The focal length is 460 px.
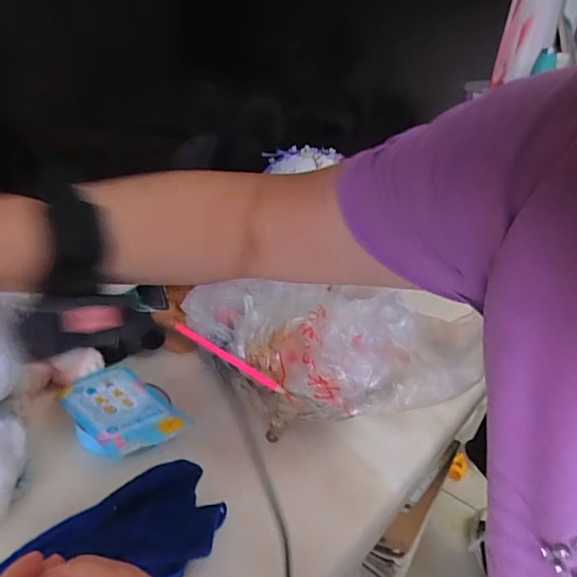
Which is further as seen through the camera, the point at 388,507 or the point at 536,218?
the point at 388,507

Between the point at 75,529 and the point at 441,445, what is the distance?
0.40m

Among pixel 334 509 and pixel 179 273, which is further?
pixel 334 509

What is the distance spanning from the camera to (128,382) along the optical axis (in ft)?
1.74

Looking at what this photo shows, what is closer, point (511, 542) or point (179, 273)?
point (511, 542)

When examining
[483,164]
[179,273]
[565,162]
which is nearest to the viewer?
[565,162]

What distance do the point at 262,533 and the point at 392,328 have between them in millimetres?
225

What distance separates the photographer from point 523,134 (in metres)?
0.20

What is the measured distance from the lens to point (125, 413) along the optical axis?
48.2cm

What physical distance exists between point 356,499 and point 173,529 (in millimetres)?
188

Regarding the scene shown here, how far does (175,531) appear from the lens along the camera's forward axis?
0.37m

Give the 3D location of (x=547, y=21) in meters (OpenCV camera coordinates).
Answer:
(1.002, -1.036, 1.766)

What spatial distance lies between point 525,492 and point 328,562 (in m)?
0.24

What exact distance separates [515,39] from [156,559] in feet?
6.43

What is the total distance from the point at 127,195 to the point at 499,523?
29.2 cm

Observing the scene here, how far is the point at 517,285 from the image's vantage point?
205 millimetres

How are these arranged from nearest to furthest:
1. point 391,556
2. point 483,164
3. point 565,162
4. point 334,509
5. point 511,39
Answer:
point 565,162, point 483,164, point 334,509, point 391,556, point 511,39

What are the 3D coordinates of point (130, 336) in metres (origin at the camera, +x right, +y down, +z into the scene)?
(-0.209, 0.063, 0.605)

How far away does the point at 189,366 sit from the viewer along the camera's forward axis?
645 millimetres

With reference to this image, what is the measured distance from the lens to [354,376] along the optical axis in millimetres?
421

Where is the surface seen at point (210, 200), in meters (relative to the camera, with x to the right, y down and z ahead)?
(-0.055, -0.062, 0.322)

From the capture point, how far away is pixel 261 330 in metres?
0.50

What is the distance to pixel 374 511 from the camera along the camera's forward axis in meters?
0.45
